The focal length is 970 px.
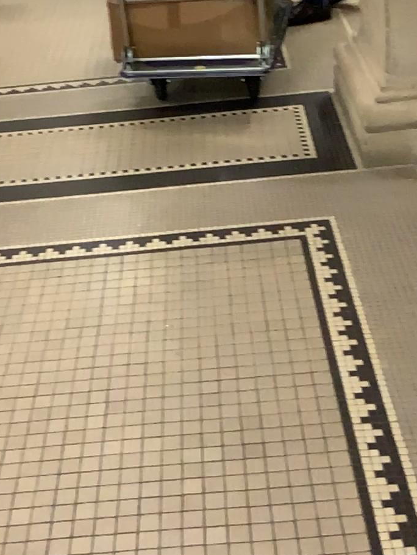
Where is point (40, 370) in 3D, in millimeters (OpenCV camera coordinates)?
(-422, 230, 2484)

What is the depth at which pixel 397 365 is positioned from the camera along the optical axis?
7.79 ft

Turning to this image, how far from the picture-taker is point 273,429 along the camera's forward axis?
223 cm

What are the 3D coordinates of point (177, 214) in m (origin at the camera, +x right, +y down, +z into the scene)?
(-0.10, -0.20, 3.11)

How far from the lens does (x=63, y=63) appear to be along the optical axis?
4401 mm

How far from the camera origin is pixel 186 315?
104 inches

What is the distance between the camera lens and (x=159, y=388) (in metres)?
2.39

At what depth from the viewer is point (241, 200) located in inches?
124

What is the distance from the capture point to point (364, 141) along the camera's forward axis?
10.9 feet

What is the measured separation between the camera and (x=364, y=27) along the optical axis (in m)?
3.16

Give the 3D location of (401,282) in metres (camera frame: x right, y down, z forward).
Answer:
(0.52, 0.01, 2.66)

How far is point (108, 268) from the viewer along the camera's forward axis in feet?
9.41
